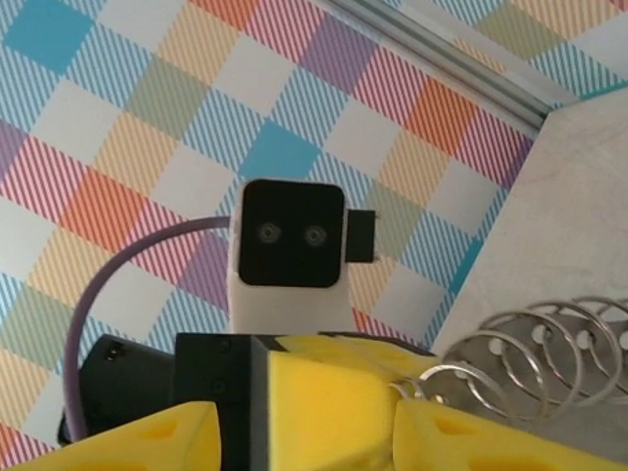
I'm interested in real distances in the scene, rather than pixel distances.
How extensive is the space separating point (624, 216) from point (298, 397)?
48.8 centimetres

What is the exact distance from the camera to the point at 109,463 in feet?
0.232

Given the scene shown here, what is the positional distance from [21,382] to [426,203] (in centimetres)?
60.4

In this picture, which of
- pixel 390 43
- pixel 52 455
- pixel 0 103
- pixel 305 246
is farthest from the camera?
pixel 390 43

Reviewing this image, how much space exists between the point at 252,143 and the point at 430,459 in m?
0.696

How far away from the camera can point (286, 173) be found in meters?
0.752

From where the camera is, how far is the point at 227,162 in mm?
735

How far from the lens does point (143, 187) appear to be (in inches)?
28.17

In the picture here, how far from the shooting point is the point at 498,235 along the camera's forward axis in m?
0.713

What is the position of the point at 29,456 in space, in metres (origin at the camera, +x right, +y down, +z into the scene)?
(-0.373, 0.291, 0.697)

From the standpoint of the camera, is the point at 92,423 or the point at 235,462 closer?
the point at 235,462

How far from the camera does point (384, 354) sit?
0.489ft

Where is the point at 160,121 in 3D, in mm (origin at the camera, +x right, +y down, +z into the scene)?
(-207, -154, 718)

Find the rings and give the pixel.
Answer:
(591, 353)

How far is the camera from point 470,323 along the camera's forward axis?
0.669m

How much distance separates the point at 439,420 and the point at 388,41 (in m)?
0.758

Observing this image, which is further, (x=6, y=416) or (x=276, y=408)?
(x=6, y=416)

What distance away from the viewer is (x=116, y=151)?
0.708m
